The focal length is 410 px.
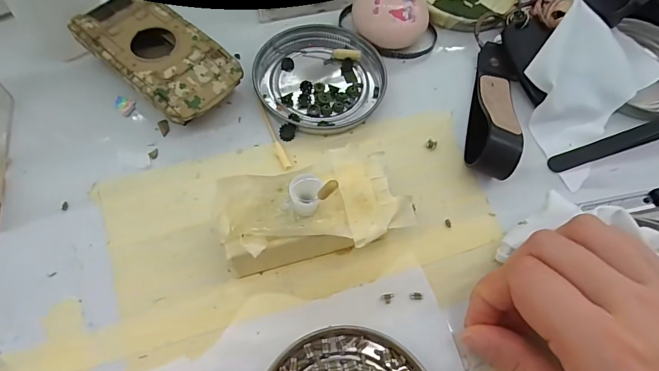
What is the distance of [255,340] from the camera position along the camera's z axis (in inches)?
7.26

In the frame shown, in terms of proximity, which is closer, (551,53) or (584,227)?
(584,227)

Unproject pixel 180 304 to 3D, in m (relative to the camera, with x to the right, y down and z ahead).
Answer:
(-0.070, 0.056, 0.192)

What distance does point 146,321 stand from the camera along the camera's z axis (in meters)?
0.189

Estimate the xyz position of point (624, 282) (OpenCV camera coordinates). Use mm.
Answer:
(113, 37, 156)

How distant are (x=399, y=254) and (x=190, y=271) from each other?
0.104 m

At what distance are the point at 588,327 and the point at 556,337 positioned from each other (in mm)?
11

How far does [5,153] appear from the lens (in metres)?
0.219

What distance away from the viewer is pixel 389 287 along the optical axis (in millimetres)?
199

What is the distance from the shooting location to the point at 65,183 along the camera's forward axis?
0.215 meters

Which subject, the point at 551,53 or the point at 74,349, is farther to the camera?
the point at 551,53

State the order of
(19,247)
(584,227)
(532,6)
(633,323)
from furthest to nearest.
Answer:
(532,6), (19,247), (584,227), (633,323)

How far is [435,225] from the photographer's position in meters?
0.217

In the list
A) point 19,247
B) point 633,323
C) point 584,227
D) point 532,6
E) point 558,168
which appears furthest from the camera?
point 532,6

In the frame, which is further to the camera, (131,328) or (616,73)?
(616,73)

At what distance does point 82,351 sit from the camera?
0.593 ft

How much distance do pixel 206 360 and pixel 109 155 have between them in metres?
0.122

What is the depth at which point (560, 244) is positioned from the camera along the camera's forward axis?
0.175m

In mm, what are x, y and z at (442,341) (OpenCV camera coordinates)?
(53, 72, 190)

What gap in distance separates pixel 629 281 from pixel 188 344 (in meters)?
0.184

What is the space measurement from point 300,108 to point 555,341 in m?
0.173

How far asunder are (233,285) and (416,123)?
139mm

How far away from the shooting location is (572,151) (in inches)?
9.54
